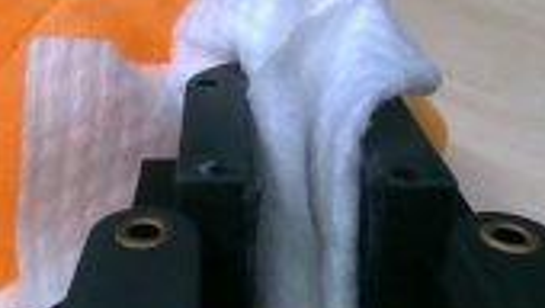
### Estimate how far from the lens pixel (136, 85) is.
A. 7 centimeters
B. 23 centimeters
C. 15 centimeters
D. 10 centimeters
D. 10 centimeters

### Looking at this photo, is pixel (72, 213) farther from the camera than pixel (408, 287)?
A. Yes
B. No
A. Yes

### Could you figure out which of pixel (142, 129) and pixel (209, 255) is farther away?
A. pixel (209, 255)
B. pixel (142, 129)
B. pixel (142, 129)

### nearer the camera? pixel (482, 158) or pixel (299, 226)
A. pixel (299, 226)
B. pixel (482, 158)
A. pixel (299, 226)

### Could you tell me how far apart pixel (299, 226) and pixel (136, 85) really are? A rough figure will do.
3 centimeters.

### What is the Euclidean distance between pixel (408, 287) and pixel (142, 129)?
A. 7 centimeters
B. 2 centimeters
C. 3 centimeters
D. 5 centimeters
D. 5 centimeters

